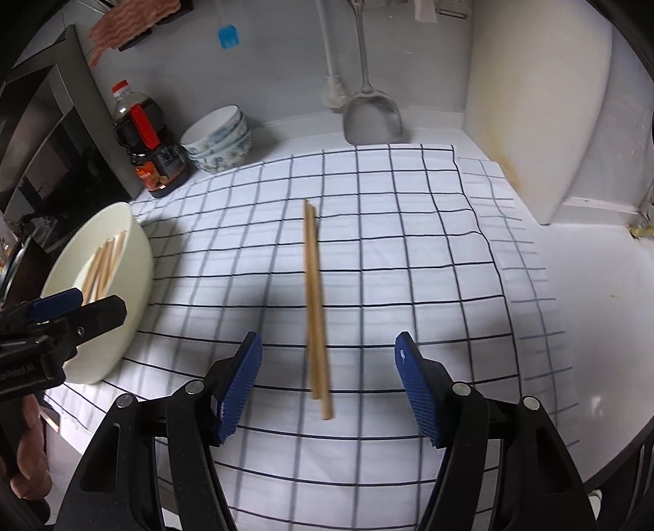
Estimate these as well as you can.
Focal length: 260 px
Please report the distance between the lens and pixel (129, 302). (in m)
about 0.223 metres
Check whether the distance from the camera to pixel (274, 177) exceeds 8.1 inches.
yep
